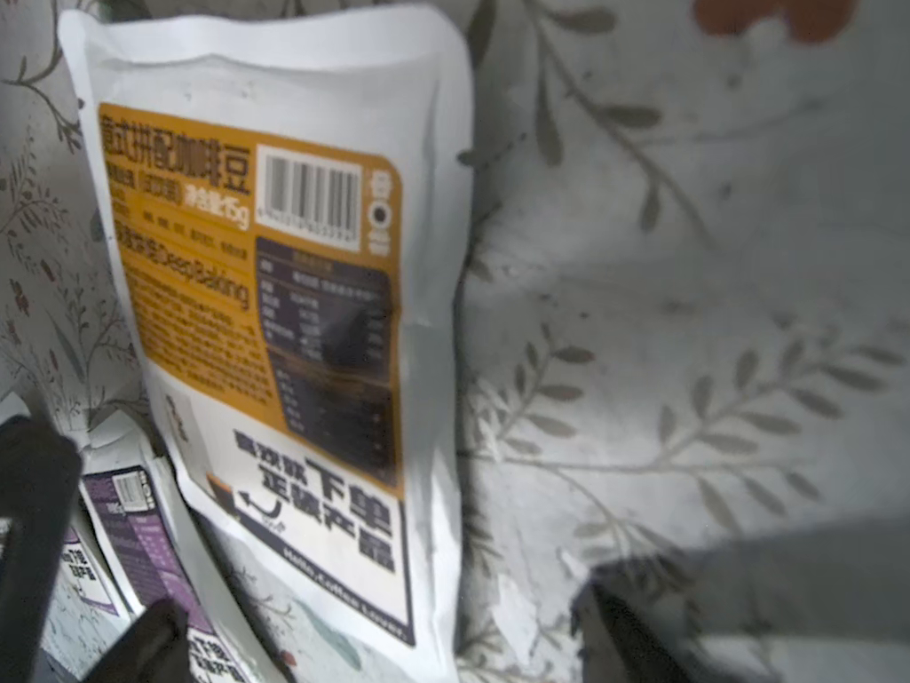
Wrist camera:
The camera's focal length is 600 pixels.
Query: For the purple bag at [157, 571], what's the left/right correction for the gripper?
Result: left by 8.1 cm
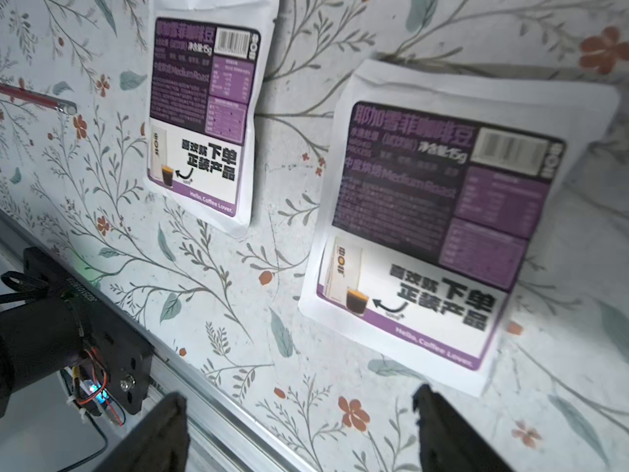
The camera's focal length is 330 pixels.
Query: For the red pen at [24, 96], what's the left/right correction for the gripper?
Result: left by 26.0 cm
